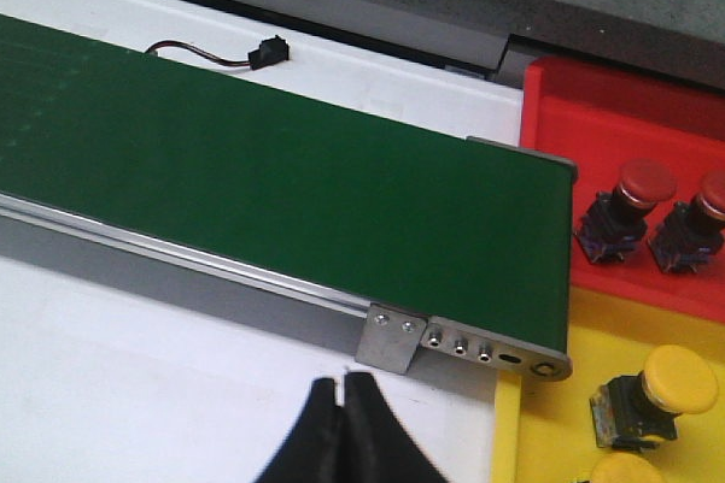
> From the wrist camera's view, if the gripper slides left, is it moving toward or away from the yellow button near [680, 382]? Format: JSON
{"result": "away from"}
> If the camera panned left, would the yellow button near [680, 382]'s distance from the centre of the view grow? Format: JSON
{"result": "yes"}
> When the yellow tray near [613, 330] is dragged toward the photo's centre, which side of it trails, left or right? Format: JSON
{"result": "right"}
